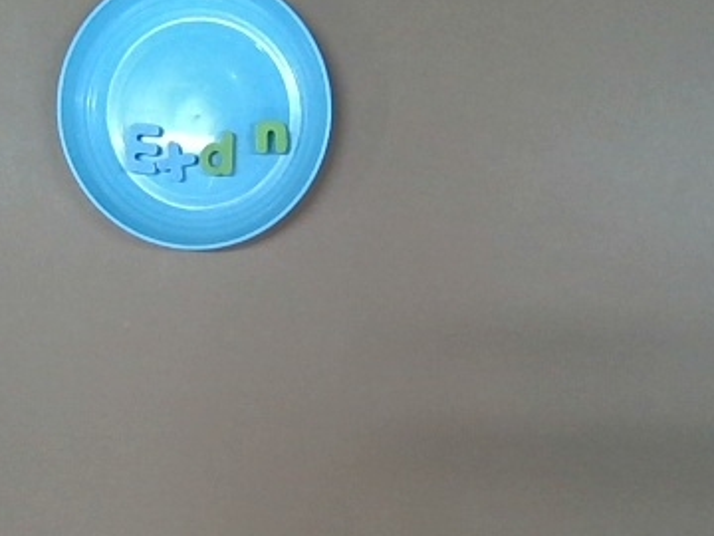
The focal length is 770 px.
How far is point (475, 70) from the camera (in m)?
0.569
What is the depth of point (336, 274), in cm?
59.2
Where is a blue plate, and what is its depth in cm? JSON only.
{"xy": [195, 106], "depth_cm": 57.4}
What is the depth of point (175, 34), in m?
0.565
